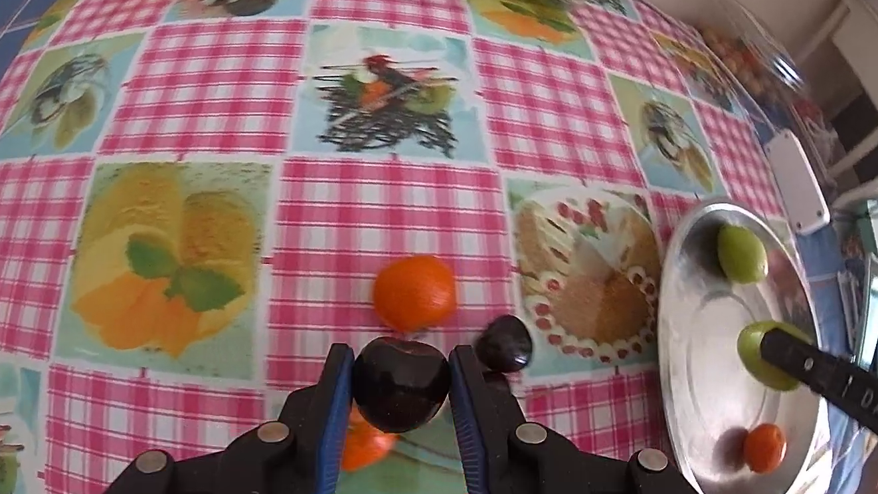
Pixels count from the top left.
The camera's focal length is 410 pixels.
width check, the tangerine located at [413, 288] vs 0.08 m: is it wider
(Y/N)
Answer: N
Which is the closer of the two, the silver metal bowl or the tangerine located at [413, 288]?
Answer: The tangerine
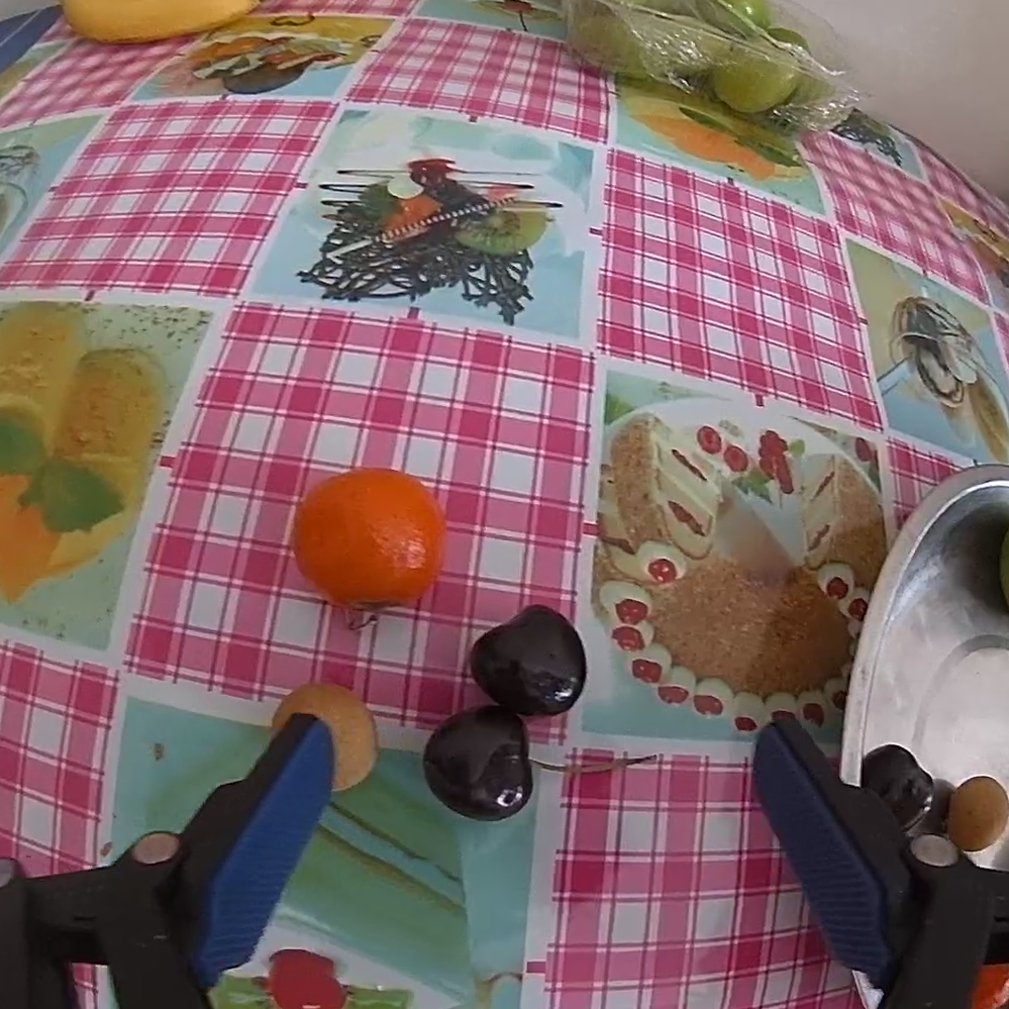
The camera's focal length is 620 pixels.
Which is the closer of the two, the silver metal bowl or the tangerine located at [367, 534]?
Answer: The tangerine
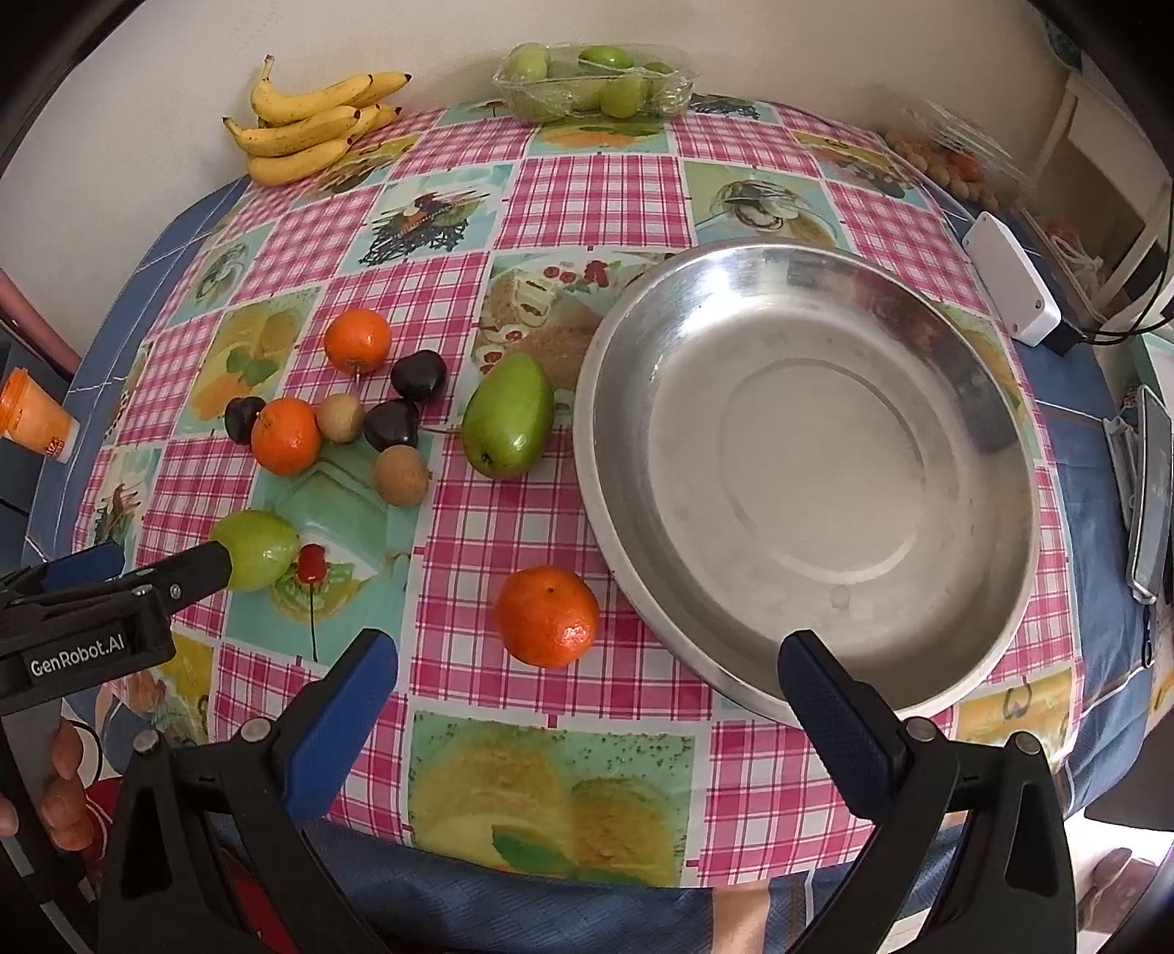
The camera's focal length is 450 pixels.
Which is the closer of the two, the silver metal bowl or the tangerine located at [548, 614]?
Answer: The tangerine
